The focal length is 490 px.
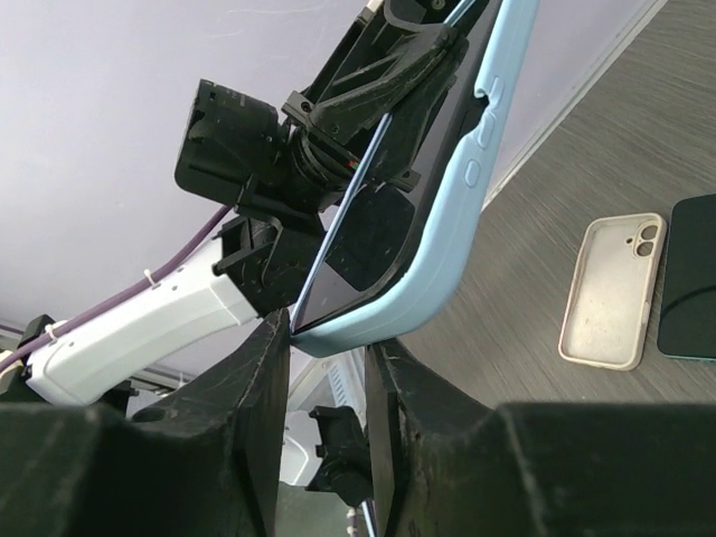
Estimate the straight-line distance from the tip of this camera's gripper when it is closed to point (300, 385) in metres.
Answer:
0.762

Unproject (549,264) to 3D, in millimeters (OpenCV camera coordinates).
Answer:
(213, -4, 546)

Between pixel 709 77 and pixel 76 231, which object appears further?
pixel 76 231

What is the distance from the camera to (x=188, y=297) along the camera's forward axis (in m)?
0.340

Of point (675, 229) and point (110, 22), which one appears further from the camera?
point (110, 22)

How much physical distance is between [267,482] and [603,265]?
475mm

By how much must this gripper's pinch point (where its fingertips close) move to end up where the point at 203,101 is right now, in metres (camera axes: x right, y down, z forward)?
(-0.084, -0.119, 0.139)

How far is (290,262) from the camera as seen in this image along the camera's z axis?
0.337 meters

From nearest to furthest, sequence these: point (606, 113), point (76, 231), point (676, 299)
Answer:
point (676, 299) < point (606, 113) < point (76, 231)

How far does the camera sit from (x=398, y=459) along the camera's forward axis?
0.067 m

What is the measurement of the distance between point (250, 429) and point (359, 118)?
16.8 cm

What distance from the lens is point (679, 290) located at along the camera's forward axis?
0.418 m

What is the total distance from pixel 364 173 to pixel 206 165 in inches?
6.25

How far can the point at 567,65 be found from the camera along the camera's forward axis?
0.669 m

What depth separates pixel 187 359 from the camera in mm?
813

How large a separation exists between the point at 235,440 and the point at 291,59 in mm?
592

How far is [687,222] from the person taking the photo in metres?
0.435

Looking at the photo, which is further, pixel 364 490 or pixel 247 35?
pixel 247 35

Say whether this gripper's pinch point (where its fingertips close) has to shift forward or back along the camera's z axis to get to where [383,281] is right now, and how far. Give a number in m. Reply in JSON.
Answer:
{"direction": "back", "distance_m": 0.043}

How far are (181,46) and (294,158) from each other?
0.340 metres

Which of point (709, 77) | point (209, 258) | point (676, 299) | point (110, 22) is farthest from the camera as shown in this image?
point (110, 22)

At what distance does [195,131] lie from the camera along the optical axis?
0.949ft

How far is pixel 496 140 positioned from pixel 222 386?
0.083m

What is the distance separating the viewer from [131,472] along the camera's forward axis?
40 mm

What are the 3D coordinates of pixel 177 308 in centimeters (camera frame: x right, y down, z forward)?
(-13.1, 2.9, 34.4)

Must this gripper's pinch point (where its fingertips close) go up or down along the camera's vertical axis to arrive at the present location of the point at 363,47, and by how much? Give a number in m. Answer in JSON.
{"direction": "up", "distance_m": 0.130}

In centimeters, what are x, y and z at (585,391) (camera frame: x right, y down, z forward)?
(21.2, 11.4, 45.8)
